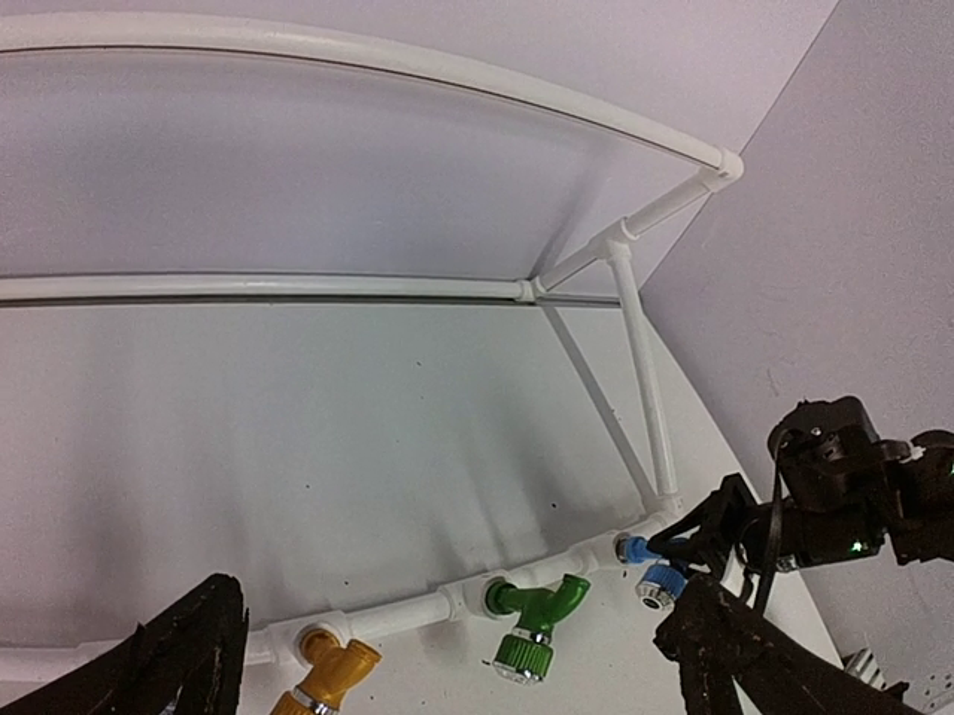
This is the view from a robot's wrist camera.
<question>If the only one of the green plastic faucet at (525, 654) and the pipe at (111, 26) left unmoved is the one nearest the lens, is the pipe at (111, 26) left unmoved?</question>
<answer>yes</answer>
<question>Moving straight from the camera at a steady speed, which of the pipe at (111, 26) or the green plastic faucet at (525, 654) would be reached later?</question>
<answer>the green plastic faucet</answer>
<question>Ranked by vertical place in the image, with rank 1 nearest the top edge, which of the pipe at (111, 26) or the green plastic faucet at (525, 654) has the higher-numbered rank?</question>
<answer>the green plastic faucet</answer>
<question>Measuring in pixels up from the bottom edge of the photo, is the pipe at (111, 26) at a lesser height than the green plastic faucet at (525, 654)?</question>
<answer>no</answer>
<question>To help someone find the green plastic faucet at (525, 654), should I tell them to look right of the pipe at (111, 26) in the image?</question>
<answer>yes</answer>
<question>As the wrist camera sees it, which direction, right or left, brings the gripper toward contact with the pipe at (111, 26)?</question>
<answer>left</answer>
